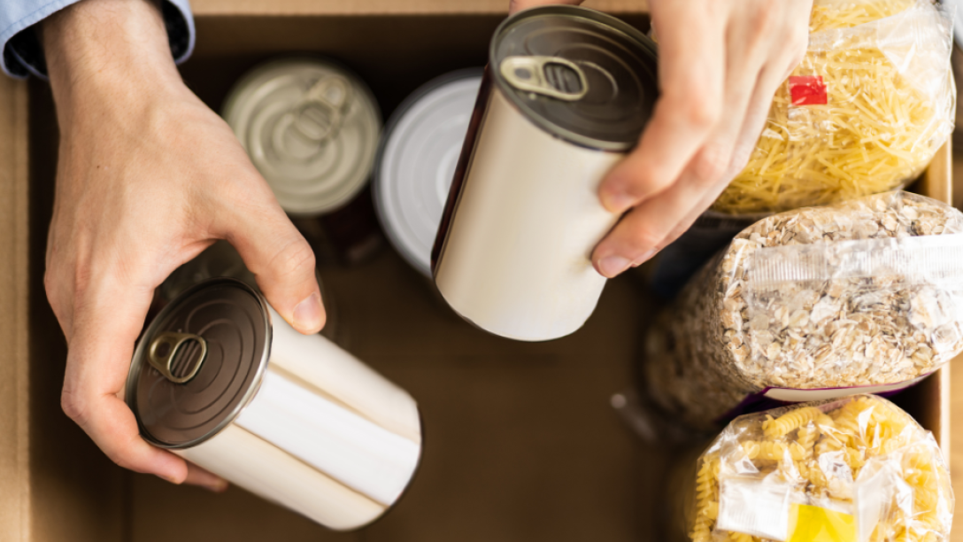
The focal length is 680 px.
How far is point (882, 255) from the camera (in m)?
0.30
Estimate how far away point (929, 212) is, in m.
0.32
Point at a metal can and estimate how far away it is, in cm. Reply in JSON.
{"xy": [543, 171], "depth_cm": 24.1}
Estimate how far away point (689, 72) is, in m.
0.24
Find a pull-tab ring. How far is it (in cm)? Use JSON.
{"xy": [546, 76], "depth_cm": 24.5}
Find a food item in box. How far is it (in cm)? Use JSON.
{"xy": [272, 406], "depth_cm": 31.3}
